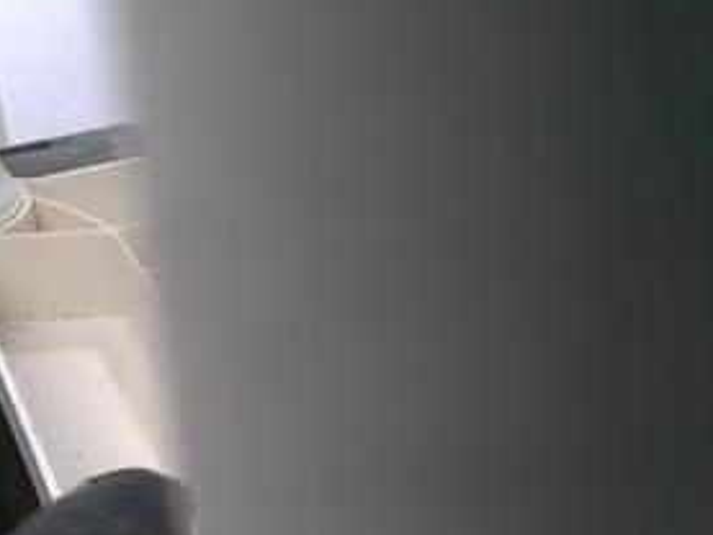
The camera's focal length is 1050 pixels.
The difference in camera distance, the point at x=119, y=258 minus the point at x=263, y=389, is 32.0 cm.
The difference in camera distance, the point at x=63, y=461 minus the point at x=472, y=495, is 26.8 cm.
Along the camera's viewing axis, the point at x=431, y=248 is 4.5 cm out.
The distance from the camera to the point at x=271, y=142 is 6.3 cm.
Measured point to point, the point at x=472, y=495 and the point at x=431, y=248 are 1.5 cm apart.
The z-distance from the camera to the point at x=559, y=78 is 4.4 cm.
The estimated distance from the point at x=271, y=142 to the point at x=263, y=389 is 1.5 cm.
The direct distance between the point at x=119, y=258 and the point at x=63, y=461 works out to 9.0 cm.
